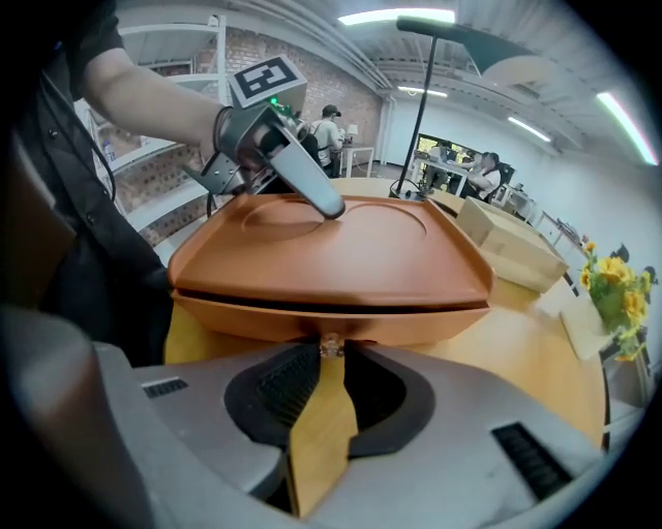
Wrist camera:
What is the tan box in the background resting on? The wooden table
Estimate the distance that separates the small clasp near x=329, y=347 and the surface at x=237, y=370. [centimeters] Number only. 6.2
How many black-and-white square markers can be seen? One
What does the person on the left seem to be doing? Handling an orange-brown box with a gripper device
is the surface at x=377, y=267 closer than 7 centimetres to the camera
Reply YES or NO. NO.
